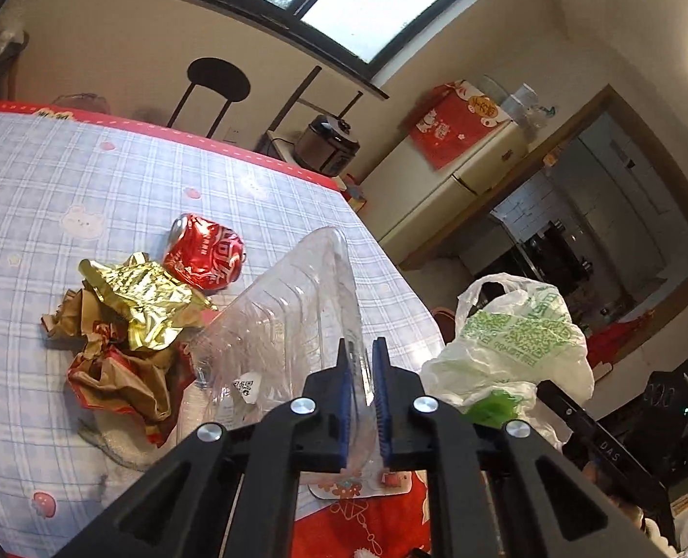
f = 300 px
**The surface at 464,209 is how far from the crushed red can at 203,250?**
2.03 m.

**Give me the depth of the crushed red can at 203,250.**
0.32 m.

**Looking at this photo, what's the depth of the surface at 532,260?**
3.10 m.

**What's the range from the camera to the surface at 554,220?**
3.07 m.

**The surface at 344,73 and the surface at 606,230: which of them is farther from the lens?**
The surface at 606,230.

